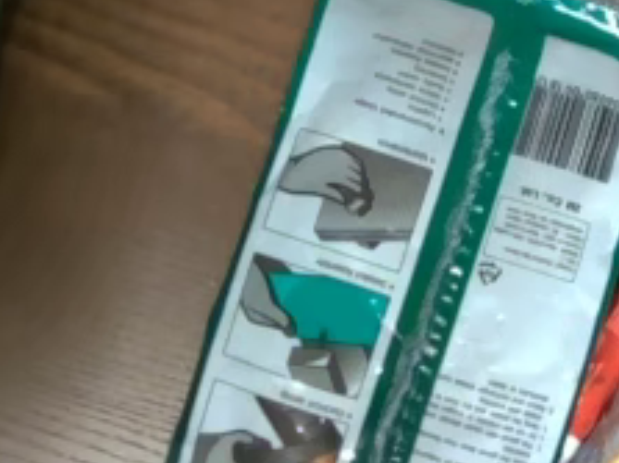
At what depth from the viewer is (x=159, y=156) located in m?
0.340

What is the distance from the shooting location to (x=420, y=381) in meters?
0.321

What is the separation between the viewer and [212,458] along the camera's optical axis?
0.328 m

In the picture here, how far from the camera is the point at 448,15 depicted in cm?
32.2

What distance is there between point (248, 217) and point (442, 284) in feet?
0.241

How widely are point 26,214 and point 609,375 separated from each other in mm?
223

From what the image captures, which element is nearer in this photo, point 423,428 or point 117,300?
point 423,428

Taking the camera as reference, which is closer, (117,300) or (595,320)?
(595,320)

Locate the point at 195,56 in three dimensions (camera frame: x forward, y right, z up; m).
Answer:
(0.339, -0.042, 0.065)

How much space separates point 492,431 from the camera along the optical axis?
1.053 feet

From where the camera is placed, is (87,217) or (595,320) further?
(87,217)

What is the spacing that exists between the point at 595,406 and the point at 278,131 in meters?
0.153

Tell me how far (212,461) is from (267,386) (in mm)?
34

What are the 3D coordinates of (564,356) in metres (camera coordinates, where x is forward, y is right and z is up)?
(0.320, 0.092, -0.045)

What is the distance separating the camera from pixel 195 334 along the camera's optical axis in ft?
1.124

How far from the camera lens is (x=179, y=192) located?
1.118 feet

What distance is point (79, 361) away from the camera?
34.3 cm

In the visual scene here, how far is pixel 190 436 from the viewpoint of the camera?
32.9 cm

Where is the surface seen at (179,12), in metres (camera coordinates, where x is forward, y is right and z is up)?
(0.339, -0.048, 0.082)

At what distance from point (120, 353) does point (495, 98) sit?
0.166m

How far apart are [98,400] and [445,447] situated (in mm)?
129
